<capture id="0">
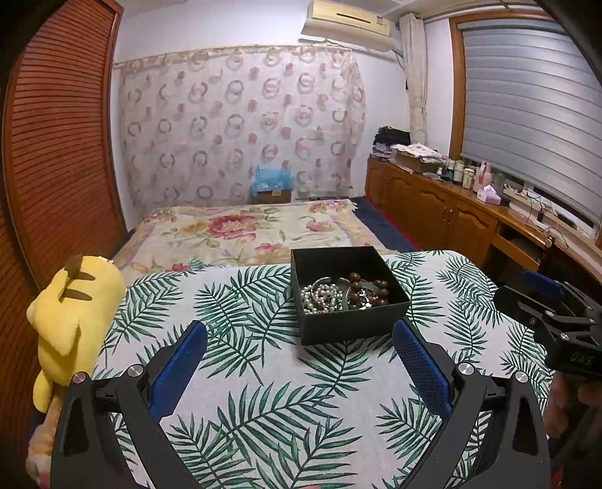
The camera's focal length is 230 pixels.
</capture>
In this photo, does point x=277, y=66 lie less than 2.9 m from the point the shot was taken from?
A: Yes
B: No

A

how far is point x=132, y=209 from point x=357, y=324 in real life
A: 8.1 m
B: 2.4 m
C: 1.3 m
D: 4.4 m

B

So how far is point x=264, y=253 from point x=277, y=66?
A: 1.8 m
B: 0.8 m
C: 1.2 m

A

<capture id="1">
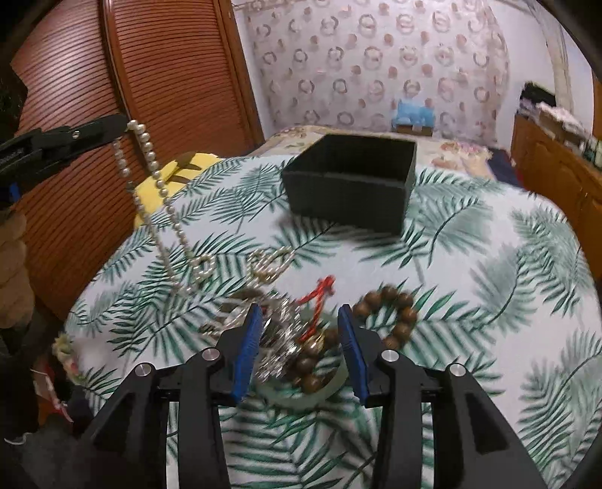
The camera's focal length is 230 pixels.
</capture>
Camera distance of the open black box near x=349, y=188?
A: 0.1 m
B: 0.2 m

B

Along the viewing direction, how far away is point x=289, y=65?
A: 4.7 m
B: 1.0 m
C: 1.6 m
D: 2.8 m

C

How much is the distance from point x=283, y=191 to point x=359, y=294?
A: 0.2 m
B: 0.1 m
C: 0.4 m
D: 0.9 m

A

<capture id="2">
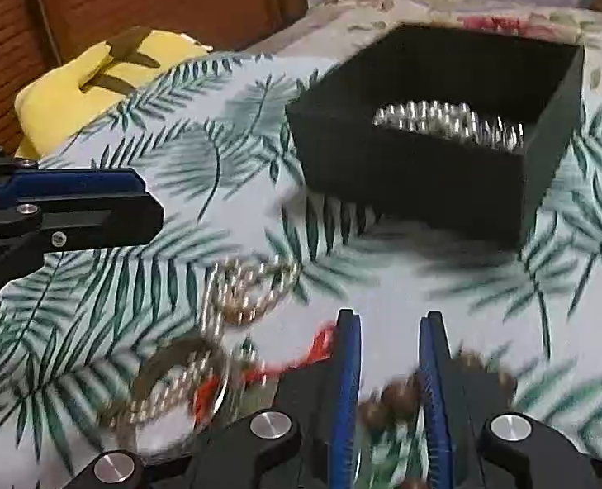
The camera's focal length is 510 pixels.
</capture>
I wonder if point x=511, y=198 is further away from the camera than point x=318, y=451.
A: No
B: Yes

B

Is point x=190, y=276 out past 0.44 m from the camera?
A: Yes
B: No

B

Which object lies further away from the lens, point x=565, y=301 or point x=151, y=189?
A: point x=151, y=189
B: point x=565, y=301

A

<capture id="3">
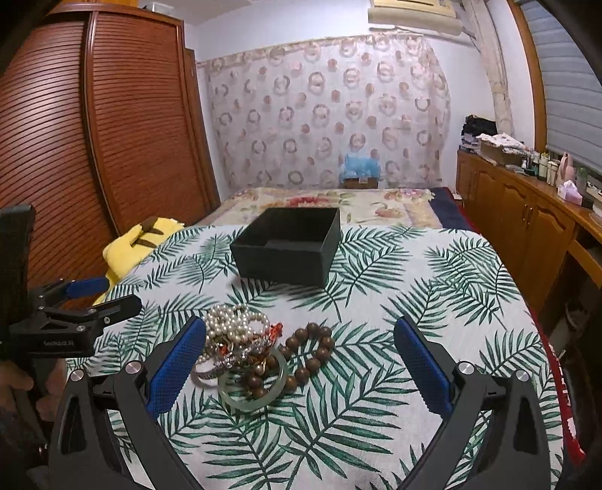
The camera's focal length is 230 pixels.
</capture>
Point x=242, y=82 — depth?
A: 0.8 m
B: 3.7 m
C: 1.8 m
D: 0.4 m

C

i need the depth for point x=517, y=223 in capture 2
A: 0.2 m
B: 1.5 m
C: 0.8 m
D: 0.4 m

A

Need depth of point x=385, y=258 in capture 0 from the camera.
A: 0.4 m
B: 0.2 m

A

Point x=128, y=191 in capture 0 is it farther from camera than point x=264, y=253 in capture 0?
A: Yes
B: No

A

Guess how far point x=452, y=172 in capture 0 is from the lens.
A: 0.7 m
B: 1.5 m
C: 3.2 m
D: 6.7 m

B

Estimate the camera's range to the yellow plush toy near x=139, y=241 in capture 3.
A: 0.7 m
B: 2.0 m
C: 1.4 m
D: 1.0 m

A

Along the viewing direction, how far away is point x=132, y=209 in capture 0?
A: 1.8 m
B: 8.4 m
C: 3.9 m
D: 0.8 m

A

